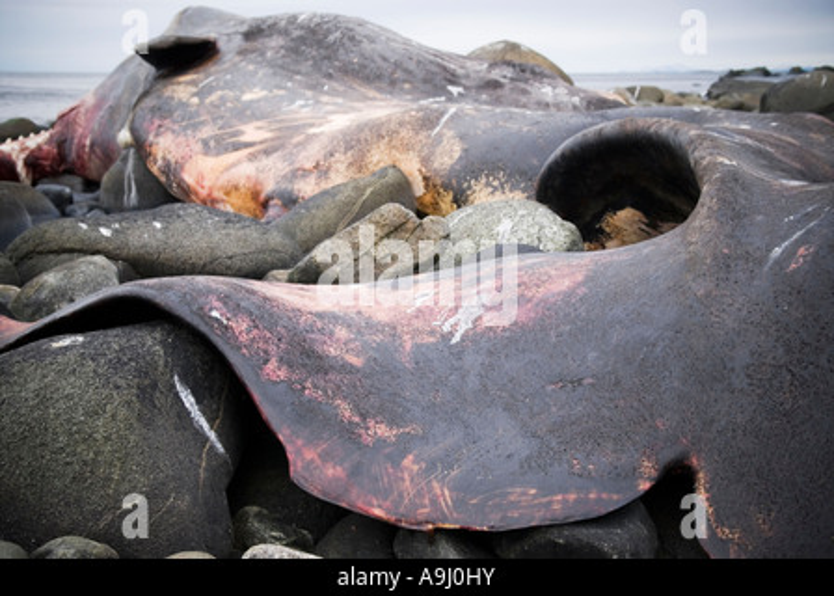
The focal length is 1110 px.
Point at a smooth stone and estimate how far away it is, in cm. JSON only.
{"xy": [162, 244], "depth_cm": 335.8}
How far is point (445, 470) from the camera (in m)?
2.14
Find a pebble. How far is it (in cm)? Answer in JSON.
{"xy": [75, 550], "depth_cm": 200.4}
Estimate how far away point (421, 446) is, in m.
2.17
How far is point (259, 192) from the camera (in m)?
4.16
